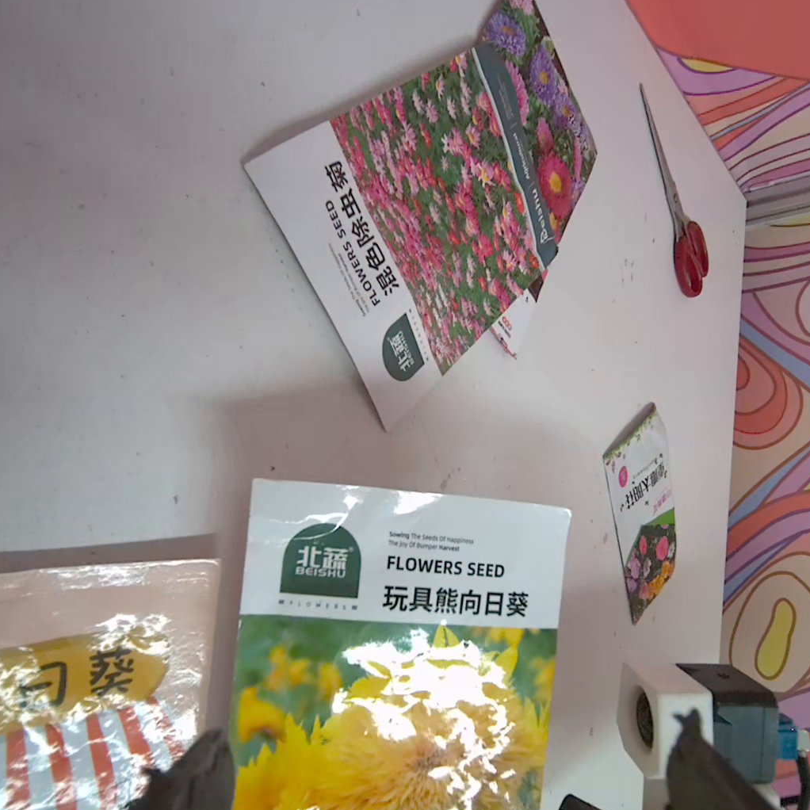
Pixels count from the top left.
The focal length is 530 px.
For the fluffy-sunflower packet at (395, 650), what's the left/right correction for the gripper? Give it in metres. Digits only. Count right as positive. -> -0.016
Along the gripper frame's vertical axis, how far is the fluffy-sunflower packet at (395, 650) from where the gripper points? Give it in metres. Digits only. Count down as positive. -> 0.046
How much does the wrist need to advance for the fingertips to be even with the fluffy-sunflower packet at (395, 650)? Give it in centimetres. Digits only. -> 6.9
